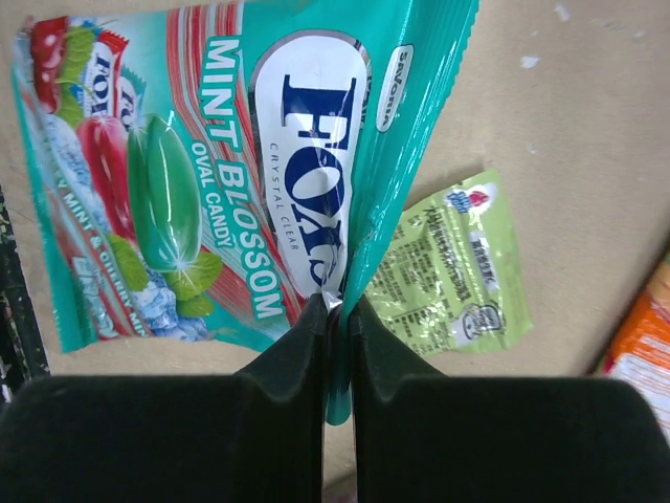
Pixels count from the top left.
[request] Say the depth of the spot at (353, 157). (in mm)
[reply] 117 millimeters
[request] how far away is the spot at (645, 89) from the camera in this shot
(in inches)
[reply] 7.2 inches
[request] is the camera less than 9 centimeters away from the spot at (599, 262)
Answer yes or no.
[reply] no
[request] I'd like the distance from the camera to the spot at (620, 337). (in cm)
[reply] 21.4 centimeters
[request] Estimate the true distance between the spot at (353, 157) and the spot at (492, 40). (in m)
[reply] 0.103 meters
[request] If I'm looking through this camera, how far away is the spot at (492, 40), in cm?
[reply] 17.2 centimeters
